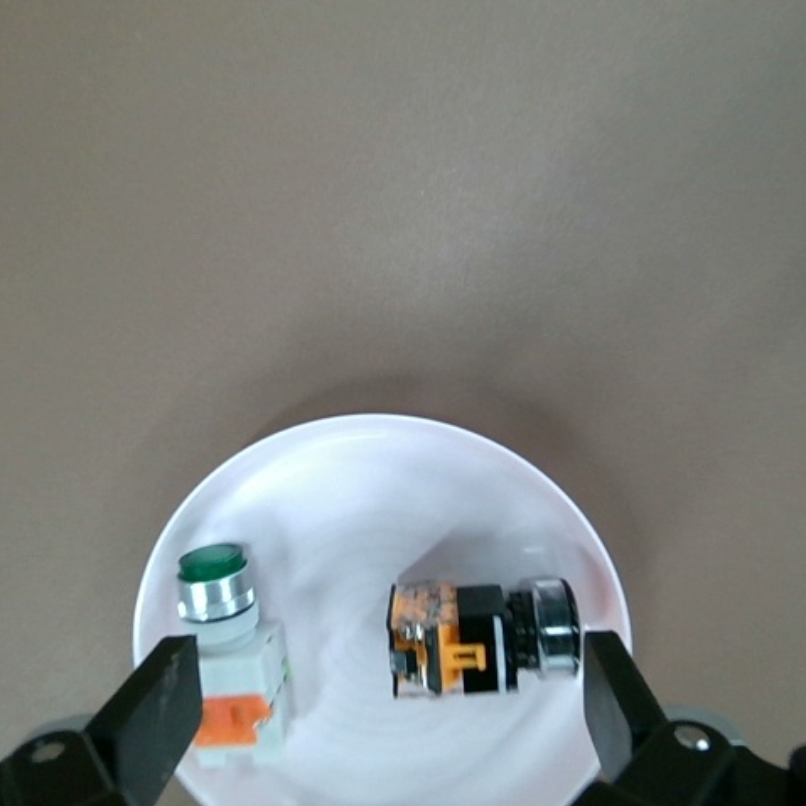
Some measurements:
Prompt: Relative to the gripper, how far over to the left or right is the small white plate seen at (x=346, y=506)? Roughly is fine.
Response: left by 2 cm

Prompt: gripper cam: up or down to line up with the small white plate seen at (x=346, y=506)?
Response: up

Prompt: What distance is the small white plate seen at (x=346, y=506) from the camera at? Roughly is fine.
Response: 25 cm

